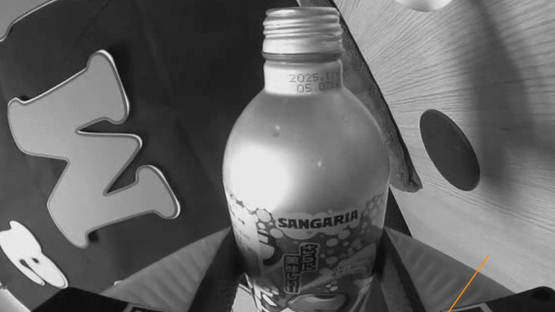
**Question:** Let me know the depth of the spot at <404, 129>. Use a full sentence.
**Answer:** By my estimate, the spot at <404, 129> is 13.2 in from the camera.

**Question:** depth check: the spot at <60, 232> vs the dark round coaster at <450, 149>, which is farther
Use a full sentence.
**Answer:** Given the spot at <60, 232> and the dark round coaster at <450, 149>, the farther one from the lens is the spot at <60, 232>.

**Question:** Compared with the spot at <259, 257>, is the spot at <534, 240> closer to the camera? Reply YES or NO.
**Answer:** NO

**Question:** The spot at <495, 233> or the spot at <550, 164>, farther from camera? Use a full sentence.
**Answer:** Checking the spot at <495, 233> against the spot at <550, 164>, the farther from the camera turns out to be the spot at <495, 233>.

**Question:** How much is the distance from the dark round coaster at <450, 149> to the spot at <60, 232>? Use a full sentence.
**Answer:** The Euclidean distance from the dark round coaster at <450, 149> to the spot at <60, 232> measures 29.4 in.

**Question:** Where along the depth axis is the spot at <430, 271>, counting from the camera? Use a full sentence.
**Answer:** The range from the camera to the spot at <430, 271> is 3.8 in.

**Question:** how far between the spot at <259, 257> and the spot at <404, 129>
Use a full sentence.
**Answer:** As the crow flies, the spot at <259, 257> to the spot at <404, 129> is 11.2 in.

